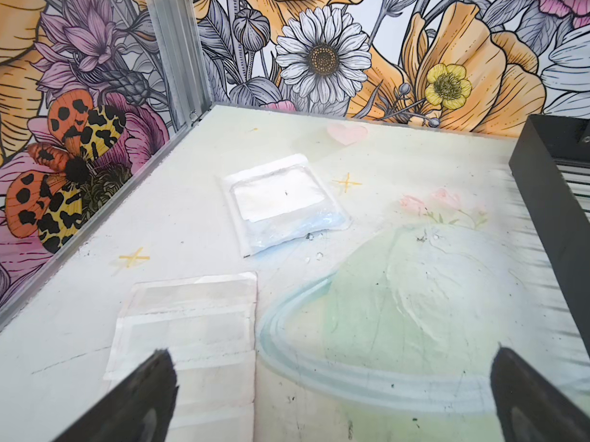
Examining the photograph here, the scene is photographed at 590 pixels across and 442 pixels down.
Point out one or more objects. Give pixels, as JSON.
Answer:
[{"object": "clear packet", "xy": [284, 207]}]

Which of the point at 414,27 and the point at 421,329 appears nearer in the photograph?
the point at 421,329

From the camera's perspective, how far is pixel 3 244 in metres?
0.30

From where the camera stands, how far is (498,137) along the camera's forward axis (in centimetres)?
41.0

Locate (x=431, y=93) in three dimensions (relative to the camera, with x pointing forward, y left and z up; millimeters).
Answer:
(401, -184, 161)

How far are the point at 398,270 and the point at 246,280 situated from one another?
11.7 cm

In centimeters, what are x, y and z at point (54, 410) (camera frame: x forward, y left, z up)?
(20.6, 12.9, -9.6)

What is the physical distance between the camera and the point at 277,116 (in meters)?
0.43

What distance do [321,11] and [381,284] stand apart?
0.32 m

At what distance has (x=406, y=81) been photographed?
0.40 m

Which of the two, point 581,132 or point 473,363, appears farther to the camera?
point 581,132

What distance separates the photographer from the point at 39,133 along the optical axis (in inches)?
12.06

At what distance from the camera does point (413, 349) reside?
210 millimetres

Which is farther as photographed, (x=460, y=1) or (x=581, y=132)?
(x=460, y=1)

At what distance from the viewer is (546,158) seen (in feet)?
0.73

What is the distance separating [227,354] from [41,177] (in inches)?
9.35

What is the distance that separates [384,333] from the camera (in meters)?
0.22

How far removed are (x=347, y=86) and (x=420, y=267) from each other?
27.7 centimetres
